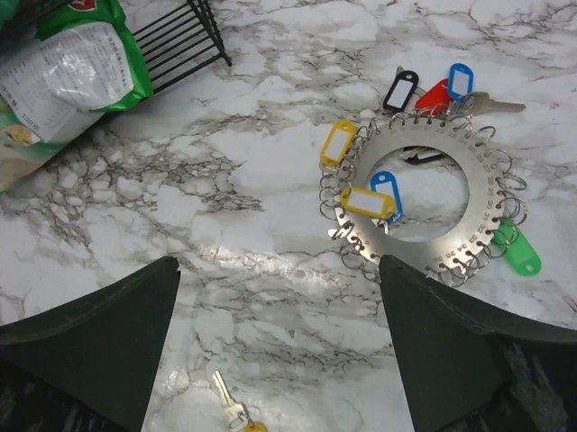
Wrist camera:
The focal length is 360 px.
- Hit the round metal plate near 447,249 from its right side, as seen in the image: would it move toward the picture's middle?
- Yes.
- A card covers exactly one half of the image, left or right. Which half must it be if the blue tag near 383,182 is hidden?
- Right.
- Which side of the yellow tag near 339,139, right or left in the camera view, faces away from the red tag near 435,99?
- Left.
